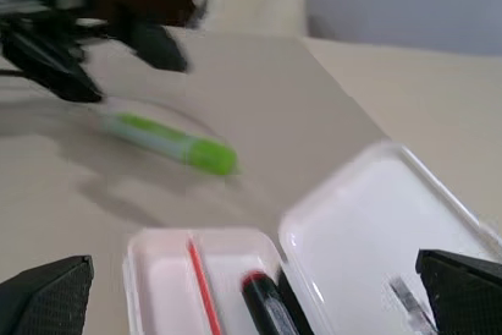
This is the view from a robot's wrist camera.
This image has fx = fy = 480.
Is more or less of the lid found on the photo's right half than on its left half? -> More.
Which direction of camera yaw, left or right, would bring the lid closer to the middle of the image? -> Right.
